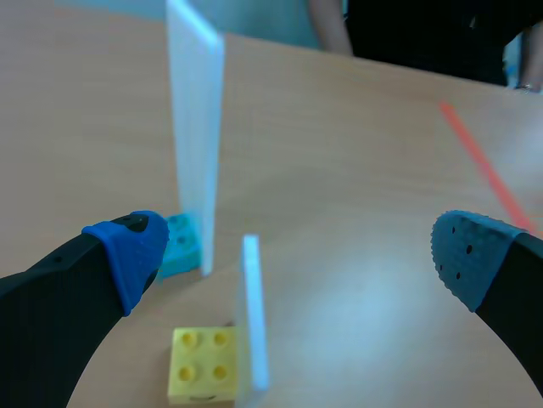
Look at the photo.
What's the camera depth reading for the tall card at 196,127 (inches)? Reply in plain English.
In this image, the depth of the tall card at 196,127 is roughly 5.5 inches.
Which one is closer to the lens, the point at 293,157 or the point at 493,367, in this image? Reply in plain English.
From the camera's viewpoint, the closer of the point at 293,157 and the point at 493,367 is the point at 493,367.
Is the point at 439,199 further back in the scene than the point at 331,68? Reply YES or NO.
NO
How much further from the lens than the point at 439,94 is the point at 518,70 (inches)? Reply in plain English.
From the camera, the point at 518,70 is more distant than the point at 439,94 by 12.4 inches.
